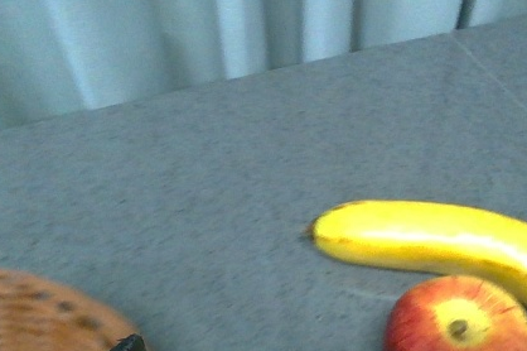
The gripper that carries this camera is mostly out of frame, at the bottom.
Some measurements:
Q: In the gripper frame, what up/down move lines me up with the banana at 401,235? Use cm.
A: Move the gripper 7.5 centimetres down.
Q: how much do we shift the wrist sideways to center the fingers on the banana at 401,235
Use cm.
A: 4.7 centimetres right, approximately.
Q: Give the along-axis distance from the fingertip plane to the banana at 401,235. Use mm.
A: That'd be 175 millimetres.
